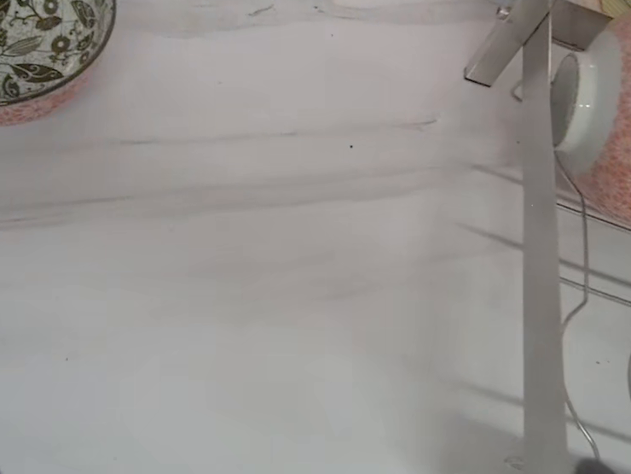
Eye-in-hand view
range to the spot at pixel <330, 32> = 38.3 centimetres
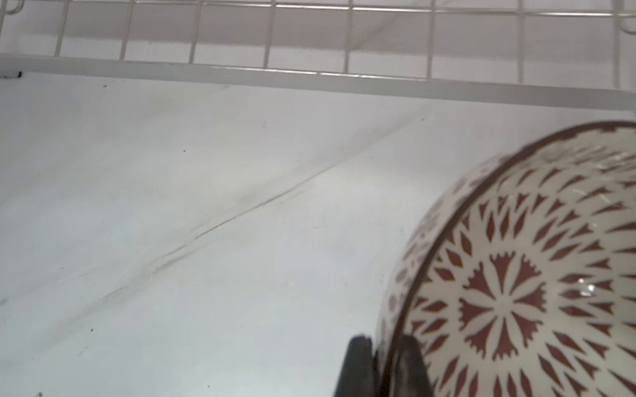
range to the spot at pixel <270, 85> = 23.6 centimetres
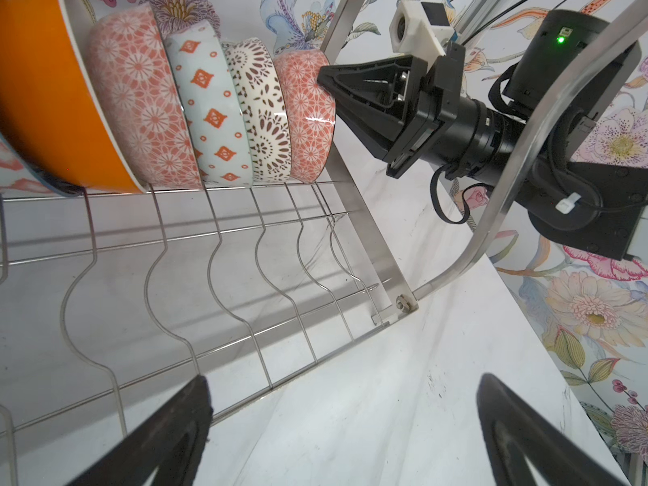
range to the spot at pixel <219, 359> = 22.6 centimetres
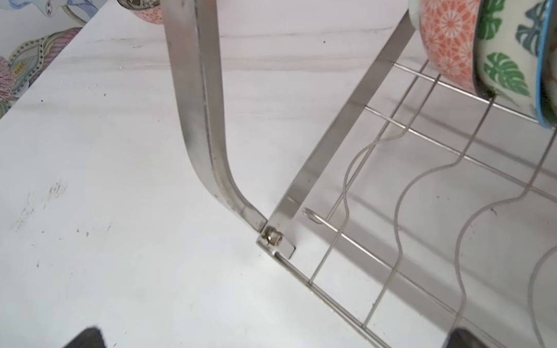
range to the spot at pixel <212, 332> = 27.1 centimetres
